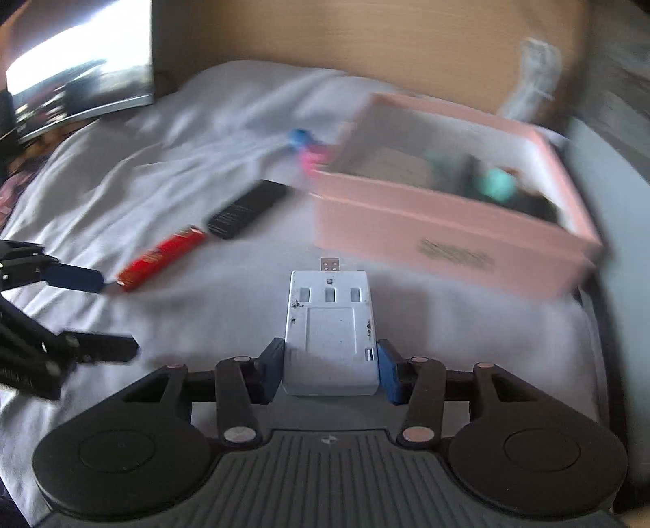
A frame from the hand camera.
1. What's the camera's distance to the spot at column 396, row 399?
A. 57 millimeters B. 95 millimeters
B
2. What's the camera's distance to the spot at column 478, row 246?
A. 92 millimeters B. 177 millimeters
B
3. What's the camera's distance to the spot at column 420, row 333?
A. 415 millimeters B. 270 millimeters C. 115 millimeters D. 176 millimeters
D
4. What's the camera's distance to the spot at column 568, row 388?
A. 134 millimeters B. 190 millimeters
A
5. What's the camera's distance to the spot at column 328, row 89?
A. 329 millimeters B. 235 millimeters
A
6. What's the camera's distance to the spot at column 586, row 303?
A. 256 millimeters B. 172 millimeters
B
